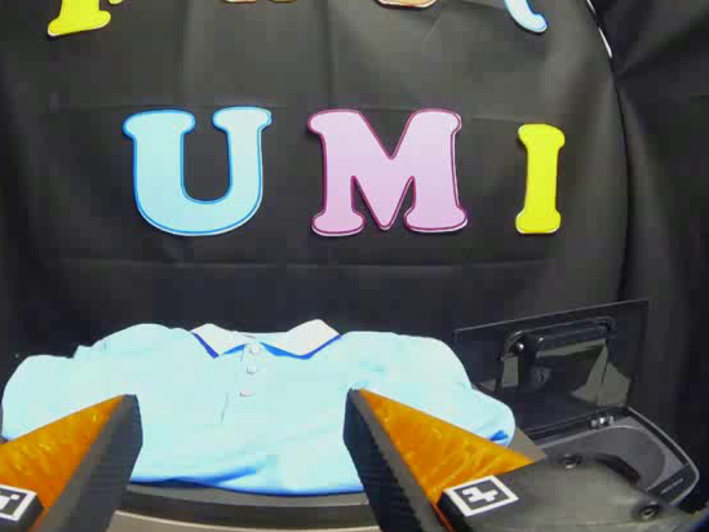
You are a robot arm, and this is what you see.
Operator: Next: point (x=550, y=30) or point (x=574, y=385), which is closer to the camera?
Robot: point (x=574, y=385)
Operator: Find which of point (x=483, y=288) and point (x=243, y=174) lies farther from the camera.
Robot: point (x=483, y=288)
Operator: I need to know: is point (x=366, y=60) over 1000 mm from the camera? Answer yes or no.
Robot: No
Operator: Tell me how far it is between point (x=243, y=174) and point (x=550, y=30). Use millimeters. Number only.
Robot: 1019
